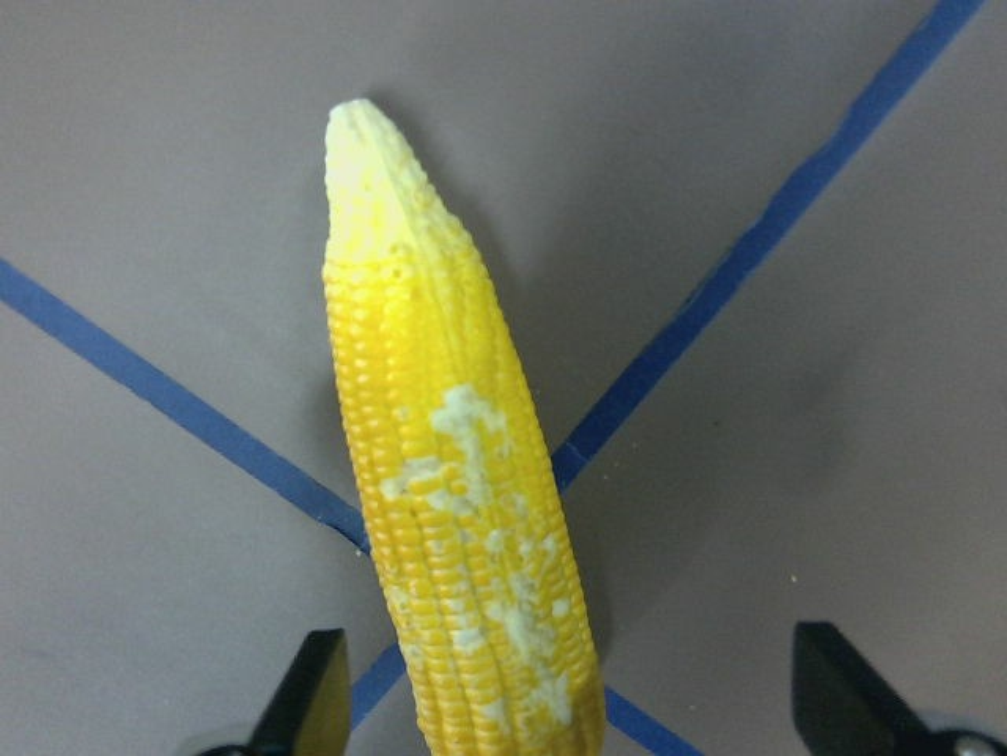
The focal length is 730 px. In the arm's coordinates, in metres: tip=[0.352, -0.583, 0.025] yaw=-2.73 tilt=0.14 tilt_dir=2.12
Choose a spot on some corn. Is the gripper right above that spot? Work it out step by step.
Corn: at (458, 504)
Where the gripper would land: (561, 622)
Offset right in the picture ~ -0.022 m
Offset up in the picture ~ 0.032 m
Picture right, in the arm's axes = (cos(yaw), sin(yaw)) = (cos(-2.73), sin(-2.73)) = (-0.916, -0.400)
Picture up, in the arm's axes = (-sin(yaw), cos(yaw)) = (0.400, -0.916)
Move = offset right * picture right + offset up * picture up = -0.022 * (-0.916, -0.400) + 0.032 * (0.400, -0.916) = (0.033, -0.021) m
Target = tip + move = (0.352, -0.583) + (0.033, -0.021) = (0.385, -0.604) m
Distance to move = sqrt(0.033**2 + (-0.021)**2) = 0.039 m
Lined up (within 0.02 m)? 0.039 >= 0.02, so no
